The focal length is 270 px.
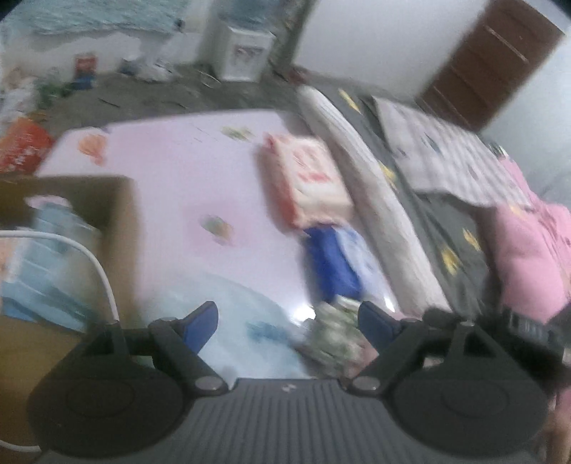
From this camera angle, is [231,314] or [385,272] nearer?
[231,314]

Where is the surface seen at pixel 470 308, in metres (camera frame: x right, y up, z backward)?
(0.373, -0.132, -0.446)

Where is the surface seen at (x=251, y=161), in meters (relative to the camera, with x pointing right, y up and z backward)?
(-0.070, 0.154, -0.477)

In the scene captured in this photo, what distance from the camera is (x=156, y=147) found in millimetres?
421

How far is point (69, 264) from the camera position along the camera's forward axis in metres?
0.212

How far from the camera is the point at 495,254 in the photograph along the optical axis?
1.823 ft

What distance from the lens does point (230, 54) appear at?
1.221 meters

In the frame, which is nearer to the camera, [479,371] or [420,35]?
[479,371]

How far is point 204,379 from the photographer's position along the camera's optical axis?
2.44 inches

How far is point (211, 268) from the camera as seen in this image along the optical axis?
36.0 cm

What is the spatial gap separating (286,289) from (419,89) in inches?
115.61

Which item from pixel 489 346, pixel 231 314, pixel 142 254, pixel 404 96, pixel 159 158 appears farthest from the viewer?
pixel 404 96

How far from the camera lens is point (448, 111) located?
6.951ft

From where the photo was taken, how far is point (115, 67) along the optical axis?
43.08 inches

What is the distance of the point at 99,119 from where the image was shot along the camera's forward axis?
940mm

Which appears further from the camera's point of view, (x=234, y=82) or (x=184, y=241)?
(x=234, y=82)

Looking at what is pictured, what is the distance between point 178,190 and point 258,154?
176 millimetres

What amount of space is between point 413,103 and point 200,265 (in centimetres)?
291.5

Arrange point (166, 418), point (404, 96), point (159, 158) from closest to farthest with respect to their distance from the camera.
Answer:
point (166, 418) → point (159, 158) → point (404, 96)

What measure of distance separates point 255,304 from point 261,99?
1437 millimetres

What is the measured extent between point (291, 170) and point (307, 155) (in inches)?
2.17

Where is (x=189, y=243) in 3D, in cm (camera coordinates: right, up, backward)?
(-14.2, 0.1, -36.5)

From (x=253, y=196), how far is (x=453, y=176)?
51.1cm
